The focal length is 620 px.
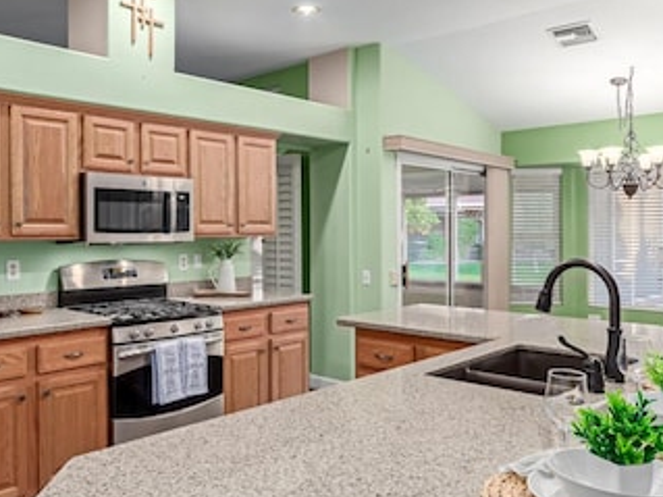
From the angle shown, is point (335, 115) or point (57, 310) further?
point (335, 115)

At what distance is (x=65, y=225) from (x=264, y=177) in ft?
5.42

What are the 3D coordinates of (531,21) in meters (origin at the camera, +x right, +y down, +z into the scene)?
(1.38, -1.60, 4.58)

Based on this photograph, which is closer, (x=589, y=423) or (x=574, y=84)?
(x=589, y=423)

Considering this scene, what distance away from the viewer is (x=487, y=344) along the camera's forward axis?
2.68 meters

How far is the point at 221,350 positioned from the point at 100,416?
2.77 ft

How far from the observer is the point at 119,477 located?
3.93 ft

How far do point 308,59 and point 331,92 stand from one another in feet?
1.31

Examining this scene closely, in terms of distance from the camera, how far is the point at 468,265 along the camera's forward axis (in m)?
6.20

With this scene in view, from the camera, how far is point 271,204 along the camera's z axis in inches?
183

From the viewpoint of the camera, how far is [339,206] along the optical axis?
5.16m

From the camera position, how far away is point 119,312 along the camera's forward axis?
3378mm

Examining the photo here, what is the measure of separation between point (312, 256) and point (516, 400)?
3595 millimetres

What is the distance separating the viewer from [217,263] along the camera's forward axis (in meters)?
4.67

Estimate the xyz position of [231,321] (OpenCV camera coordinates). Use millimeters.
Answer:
(-647, 461, 3919)

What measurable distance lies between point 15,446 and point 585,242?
17.9 feet

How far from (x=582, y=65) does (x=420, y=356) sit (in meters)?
3.30

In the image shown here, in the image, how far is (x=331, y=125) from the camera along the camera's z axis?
4.93 metres

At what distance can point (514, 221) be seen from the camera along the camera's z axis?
6697mm

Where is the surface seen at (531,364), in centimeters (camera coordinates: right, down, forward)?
(78, 47, 263)

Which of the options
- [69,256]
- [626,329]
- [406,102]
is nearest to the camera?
[626,329]

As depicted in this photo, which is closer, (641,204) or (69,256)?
(69,256)

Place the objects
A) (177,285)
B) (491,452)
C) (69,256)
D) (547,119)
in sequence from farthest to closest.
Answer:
(547,119)
(177,285)
(69,256)
(491,452)
